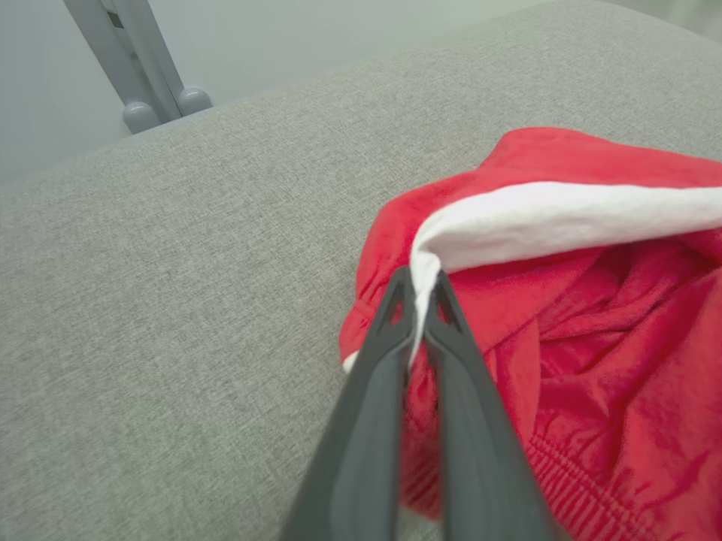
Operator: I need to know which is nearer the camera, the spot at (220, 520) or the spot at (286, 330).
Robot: the spot at (220, 520)
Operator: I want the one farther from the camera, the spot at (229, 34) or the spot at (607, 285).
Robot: the spot at (229, 34)
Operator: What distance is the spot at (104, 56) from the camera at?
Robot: 45cm
